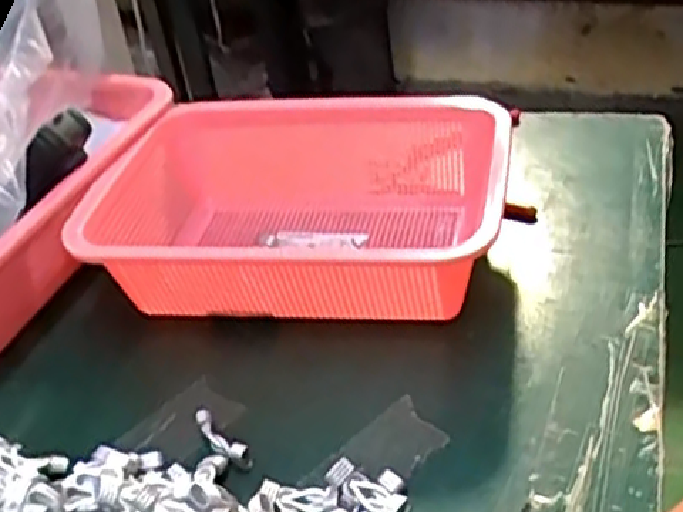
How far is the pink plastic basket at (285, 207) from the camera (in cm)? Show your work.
Opposite edges: (69, 216), (504, 216)
True span: about 29.7 cm
Span in pixels = 504 - 69 = 435 px
Focal length: about 880 px
Depth = focal length * true span / span in pixels = 880 * 29.7 / 435 = 60.1 cm
